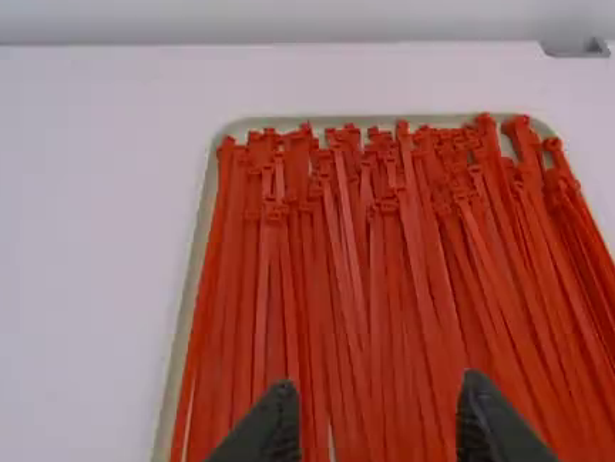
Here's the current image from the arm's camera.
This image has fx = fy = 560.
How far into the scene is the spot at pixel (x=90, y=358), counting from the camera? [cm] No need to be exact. approx. 32 cm
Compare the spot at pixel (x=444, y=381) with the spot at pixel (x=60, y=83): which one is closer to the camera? the spot at pixel (x=444, y=381)
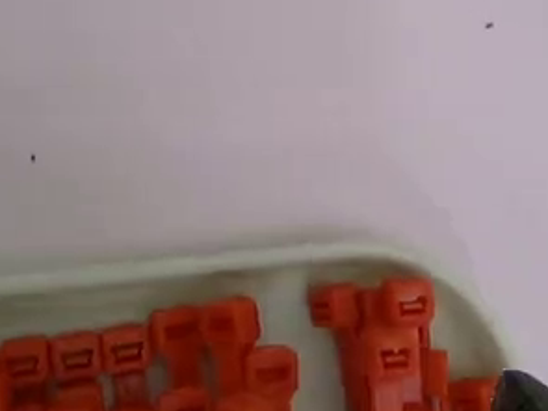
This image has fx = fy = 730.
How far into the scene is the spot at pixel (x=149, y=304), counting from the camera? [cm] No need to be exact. approx. 14 cm
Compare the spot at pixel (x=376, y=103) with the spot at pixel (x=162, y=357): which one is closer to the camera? the spot at pixel (x=162, y=357)
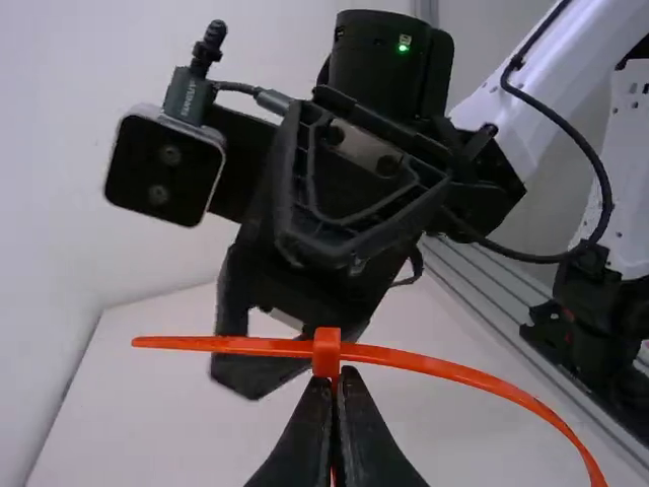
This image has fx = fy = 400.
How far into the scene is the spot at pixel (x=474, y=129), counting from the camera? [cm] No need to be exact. approx. 27 cm
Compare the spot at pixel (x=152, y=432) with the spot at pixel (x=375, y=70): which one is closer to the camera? the spot at pixel (x=375, y=70)
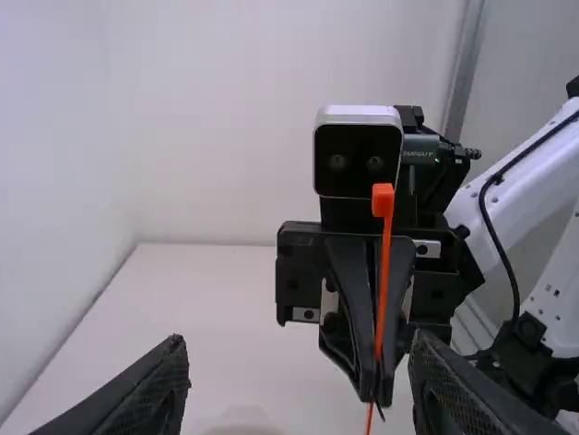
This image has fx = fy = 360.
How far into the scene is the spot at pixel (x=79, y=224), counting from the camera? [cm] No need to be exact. approx. 72 cm
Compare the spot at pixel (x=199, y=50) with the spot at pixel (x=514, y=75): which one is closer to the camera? the spot at pixel (x=514, y=75)
